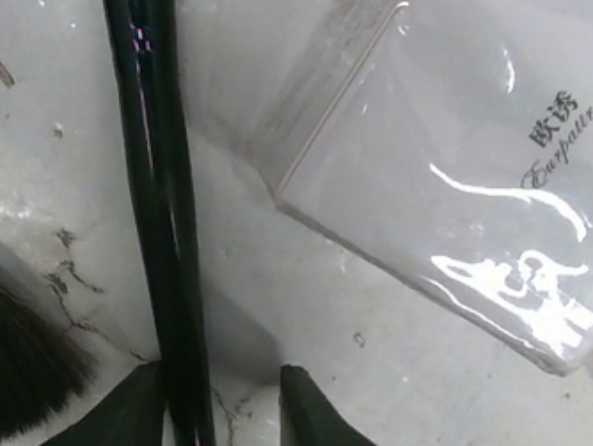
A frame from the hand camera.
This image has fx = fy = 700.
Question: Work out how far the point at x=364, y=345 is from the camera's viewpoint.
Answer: Approx. 15.4 cm.

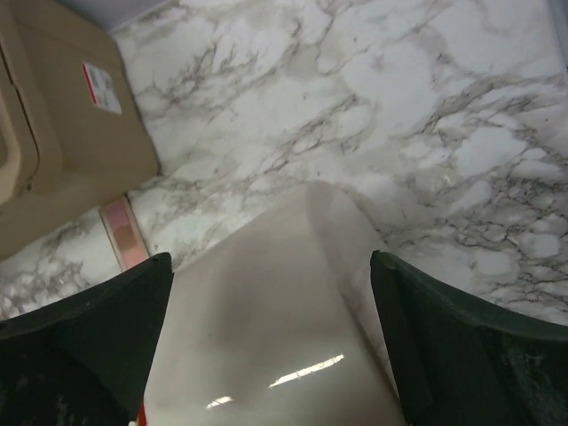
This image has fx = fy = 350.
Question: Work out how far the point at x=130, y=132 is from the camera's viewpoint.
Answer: Approx. 40.2 cm.

